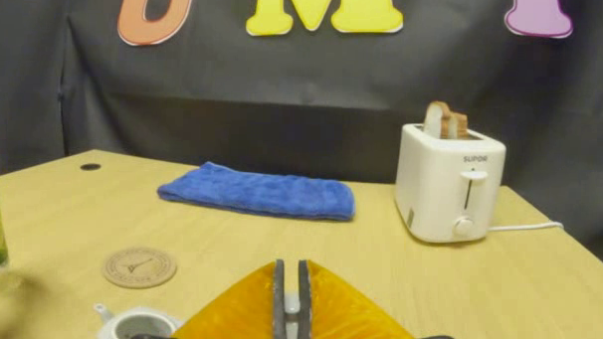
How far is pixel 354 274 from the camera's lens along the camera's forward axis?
0.37 m

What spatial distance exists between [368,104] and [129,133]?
2.208 feet

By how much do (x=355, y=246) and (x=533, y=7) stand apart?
0.59m

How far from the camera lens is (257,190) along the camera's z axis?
59.1 centimetres

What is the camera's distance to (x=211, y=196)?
553 mm

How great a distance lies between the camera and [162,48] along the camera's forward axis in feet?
2.38

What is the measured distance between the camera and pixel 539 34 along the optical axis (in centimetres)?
42.8

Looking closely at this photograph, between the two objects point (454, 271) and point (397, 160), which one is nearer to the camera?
point (454, 271)

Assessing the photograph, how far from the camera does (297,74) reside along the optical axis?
64.8 cm

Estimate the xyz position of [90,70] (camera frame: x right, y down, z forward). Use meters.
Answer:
(-0.683, -0.333, 0.808)

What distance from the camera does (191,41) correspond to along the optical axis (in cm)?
70.0

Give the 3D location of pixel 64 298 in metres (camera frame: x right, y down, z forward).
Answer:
(-0.259, 0.179, 0.252)

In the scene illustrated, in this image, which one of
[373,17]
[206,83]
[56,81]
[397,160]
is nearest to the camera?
[373,17]

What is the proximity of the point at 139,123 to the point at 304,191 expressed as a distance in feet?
1.76

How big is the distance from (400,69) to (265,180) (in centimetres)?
37.0

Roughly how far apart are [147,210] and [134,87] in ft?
1.52

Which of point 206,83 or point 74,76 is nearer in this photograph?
point 206,83

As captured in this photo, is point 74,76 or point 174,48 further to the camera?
point 74,76

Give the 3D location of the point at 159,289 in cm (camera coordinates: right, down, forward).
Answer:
(-15.8, 16.2, 31.4)

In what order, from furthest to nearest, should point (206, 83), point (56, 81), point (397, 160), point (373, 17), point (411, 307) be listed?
point (56, 81) > point (206, 83) > point (397, 160) > point (373, 17) > point (411, 307)

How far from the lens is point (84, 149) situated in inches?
35.24

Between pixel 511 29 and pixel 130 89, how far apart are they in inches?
37.26

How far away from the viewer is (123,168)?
69.9 cm
